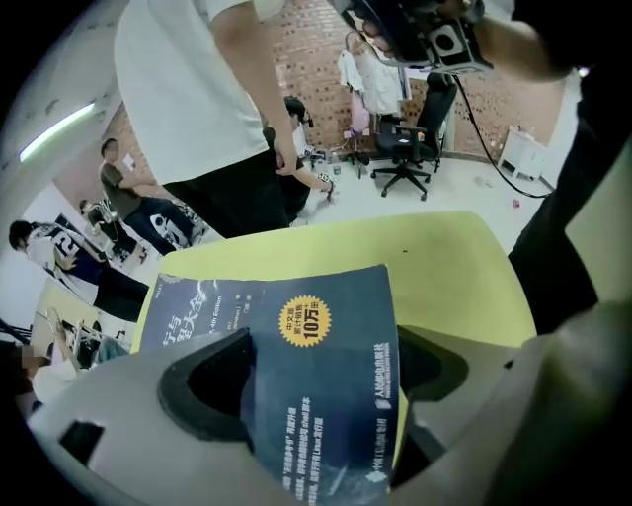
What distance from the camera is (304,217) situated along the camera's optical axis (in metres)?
1.407

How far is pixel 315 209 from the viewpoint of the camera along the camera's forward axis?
57.28 inches

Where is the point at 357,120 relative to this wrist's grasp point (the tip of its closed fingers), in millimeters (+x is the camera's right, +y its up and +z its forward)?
(372, 1392, 1051)

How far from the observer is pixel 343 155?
1.854 meters

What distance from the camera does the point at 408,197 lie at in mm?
1312

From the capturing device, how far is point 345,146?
179.6 cm

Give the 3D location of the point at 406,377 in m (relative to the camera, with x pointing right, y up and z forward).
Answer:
(0.072, -0.103, 0.093)

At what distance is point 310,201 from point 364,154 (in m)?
0.852

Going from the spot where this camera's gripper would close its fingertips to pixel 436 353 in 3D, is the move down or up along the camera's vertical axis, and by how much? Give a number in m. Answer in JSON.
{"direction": "down", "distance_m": 0.027}

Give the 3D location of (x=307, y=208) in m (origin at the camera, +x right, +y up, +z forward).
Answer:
(-0.124, 0.476, 1.485)

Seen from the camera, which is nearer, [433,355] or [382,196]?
[433,355]

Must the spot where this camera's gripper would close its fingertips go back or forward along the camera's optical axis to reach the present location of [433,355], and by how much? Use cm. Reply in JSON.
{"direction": "back", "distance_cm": 2.1}

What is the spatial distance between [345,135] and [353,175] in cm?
63.7

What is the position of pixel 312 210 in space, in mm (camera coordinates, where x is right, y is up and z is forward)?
(-71, 433, 1449)

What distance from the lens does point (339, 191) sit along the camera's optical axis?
1.541 meters

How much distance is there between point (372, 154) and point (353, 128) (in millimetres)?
629

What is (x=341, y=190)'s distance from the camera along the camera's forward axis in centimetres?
154.5

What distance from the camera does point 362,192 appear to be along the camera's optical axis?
1.463 metres

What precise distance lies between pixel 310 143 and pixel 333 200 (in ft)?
3.437

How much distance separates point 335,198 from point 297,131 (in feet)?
3.159

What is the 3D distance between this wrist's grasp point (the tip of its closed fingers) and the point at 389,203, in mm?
1481

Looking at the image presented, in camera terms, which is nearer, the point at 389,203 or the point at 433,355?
the point at 433,355

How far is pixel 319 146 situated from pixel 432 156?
4.750ft

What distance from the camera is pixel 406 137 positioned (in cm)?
111.4

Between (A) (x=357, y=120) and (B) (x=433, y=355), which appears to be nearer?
(B) (x=433, y=355)
